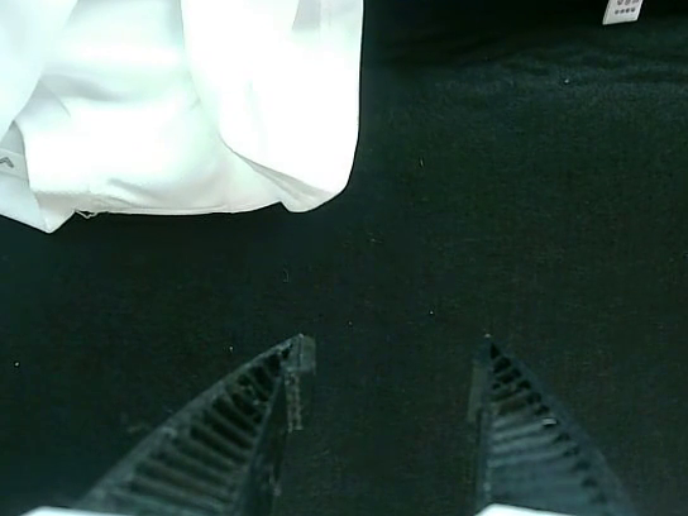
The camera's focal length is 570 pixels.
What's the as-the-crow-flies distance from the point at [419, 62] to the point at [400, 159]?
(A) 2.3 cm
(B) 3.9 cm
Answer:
B
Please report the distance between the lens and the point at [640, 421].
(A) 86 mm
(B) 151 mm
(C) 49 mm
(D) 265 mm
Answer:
D
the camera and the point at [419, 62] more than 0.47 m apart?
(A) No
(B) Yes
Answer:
A
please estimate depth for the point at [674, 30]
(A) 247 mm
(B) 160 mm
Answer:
A
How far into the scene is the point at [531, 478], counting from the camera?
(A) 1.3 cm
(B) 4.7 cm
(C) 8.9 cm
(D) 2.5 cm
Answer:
C
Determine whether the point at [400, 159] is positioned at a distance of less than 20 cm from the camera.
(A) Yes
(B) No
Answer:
B
